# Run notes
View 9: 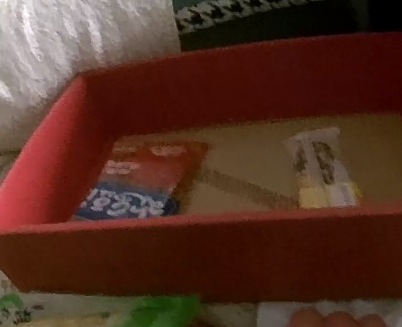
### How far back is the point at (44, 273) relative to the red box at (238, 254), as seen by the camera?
48 millimetres

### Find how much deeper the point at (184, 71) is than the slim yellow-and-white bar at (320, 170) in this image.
60 millimetres

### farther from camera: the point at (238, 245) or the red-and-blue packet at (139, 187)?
The red-and-blue packet at (139, 187)

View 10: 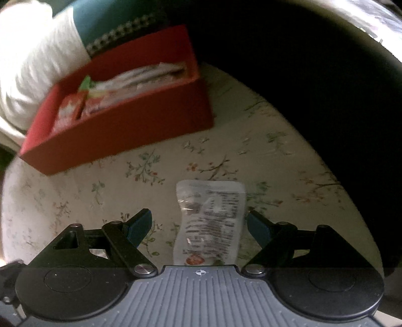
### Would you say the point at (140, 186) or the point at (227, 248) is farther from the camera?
The point at (140, 186)

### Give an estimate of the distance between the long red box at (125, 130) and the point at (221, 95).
135 millimetres

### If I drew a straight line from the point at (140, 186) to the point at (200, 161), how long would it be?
79 millimetres

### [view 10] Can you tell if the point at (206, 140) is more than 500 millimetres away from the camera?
Nope

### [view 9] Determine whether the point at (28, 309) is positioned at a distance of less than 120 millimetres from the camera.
Nope

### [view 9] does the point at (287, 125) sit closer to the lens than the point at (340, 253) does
Nope

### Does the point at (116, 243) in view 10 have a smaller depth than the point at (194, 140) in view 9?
Yep

